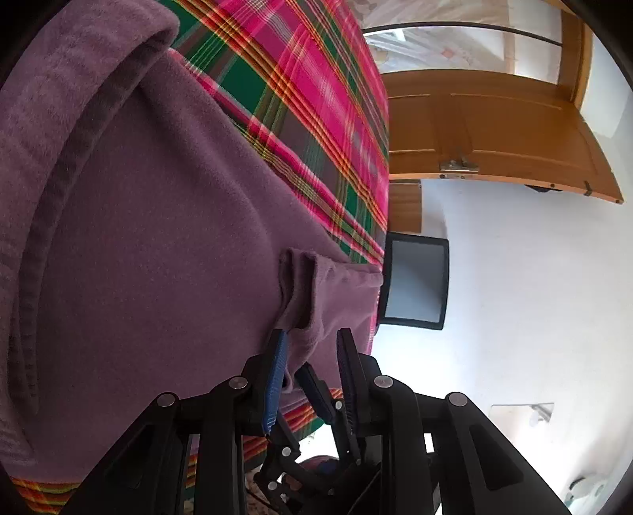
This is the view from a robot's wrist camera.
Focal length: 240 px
[INFO] range to pixel (413, 113): 39.7 inches
[INFO] camera distance pixel (297, 421) minus pixel (424, 412): 5.4 inches
[INFO] pixel (179, 291) z-depth: 3.8 inches
[INFO] pixel (347, 69) vs pixel (220, 131) farther: pixel (347, 69)
